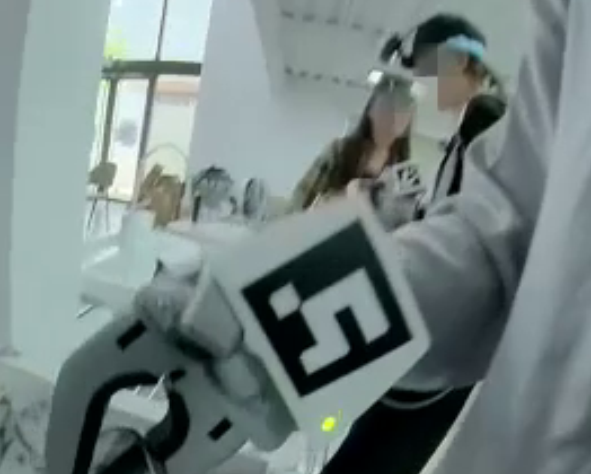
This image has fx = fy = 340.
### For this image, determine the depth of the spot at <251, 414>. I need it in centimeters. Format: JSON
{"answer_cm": 15.8}

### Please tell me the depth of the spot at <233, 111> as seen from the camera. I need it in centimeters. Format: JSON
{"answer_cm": 445.0}

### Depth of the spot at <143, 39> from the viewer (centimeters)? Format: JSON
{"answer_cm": 415.0}

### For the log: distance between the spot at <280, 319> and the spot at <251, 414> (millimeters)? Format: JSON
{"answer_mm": 64}

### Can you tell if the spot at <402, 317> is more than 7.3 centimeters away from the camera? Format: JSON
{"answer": true}

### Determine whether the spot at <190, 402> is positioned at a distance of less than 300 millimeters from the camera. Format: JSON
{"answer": true}

